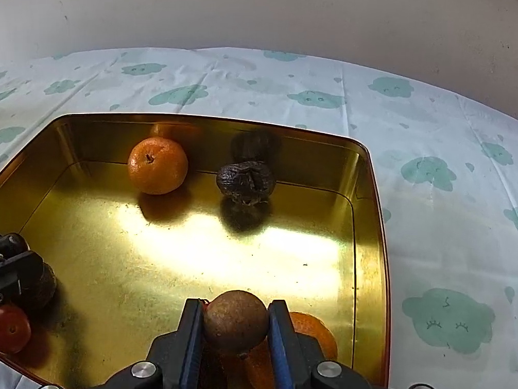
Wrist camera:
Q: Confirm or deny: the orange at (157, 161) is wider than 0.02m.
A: Yes
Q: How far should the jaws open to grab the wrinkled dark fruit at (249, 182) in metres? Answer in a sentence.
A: The estimated width of the wrinkled dark fruit at (249, 182) is 0.04m.
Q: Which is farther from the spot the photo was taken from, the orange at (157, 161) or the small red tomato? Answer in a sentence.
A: Comparing how far the orange at (157, 161) and the small red tomato are from the camera, the farther is the orange.
